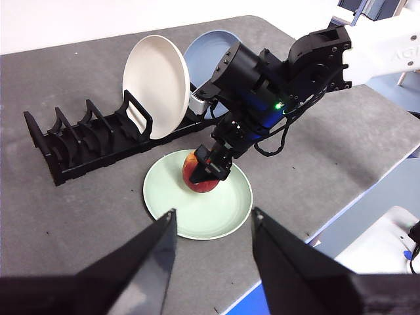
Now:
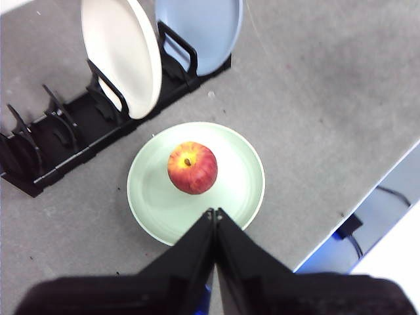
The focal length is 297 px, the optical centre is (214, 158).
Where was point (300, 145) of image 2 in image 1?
[278, 181]
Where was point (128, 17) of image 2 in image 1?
[169, 65]
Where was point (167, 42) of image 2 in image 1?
hidden
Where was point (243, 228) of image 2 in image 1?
[235, 229]
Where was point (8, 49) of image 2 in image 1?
[46, 73]
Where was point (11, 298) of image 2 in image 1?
[23, 264]
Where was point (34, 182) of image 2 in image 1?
[62, 172]
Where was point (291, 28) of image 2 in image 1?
hidden
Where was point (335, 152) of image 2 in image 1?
[303, 190]
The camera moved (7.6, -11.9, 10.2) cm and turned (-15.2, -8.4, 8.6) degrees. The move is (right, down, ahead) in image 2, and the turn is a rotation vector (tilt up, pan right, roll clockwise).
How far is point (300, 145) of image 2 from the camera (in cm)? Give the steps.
Same point in image 1: (278, 181)
Lens distortion: small
With the camera's turn undone = (278, 181) rotated by (15.2, 8.4, -8.6) degrees = (324, 87)
Disparity in y = 87 - 145 = -58 px
Pixels from centre = 87 - 158 = -71 px
Depth = (focal length * move down - pixels from centre * move ahead) / disparity = (297 * (-11.9) - (-71) * 10.2) / (-58) = (-3534.3 - (-724.2)) / (-58) = -2810.1 / (-58) = 48.4 cm
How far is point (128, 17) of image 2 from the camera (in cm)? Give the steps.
Same point in image 1: (169, 65)
Lens distortion: small
With the camera's turn undone = (169, 65) rotated by (15.2, 8.4, -8.6) degrees = (189, -23)
Disparity in x = 189 - 128 = 61 px
Pixels from centre = 189 - 214 = -25 px
Depth = (focal length * move right - pixels from centre * move ahead) / disparity = (297 * 7.6 - (-25) * 10.2) / 61 = (2257.2 - (-255)) / 61 = 2512.2 / 61 = 41.2 cm
